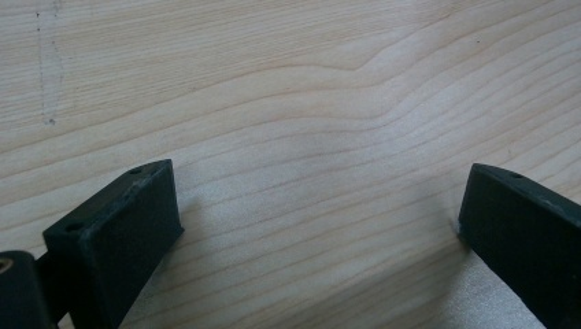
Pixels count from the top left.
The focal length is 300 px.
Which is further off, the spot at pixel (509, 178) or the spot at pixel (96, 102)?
spot at pixel (96, 102)
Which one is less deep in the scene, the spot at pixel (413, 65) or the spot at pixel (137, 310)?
spot at pixel (137, 310)
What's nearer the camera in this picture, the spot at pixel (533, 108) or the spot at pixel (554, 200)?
spot at pixel (554, 200)
